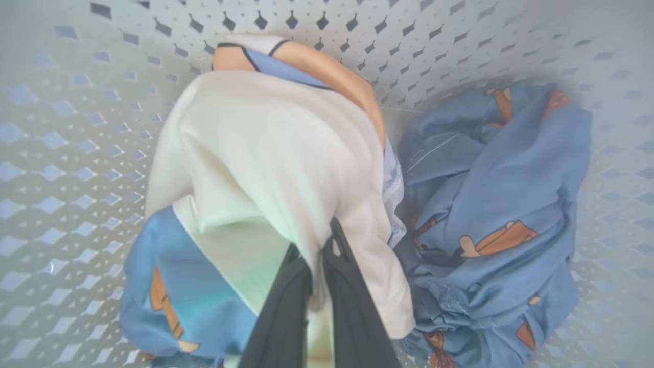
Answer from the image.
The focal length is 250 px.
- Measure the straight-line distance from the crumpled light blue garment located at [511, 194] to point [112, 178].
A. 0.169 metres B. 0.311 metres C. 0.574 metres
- A
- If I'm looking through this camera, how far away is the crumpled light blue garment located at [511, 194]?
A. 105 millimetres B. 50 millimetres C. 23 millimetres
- A
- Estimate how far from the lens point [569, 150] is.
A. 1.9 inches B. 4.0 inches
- B
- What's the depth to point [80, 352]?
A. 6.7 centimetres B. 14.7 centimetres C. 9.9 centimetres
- C
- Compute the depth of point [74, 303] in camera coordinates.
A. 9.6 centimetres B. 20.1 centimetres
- A
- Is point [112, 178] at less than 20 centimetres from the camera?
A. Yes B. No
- A
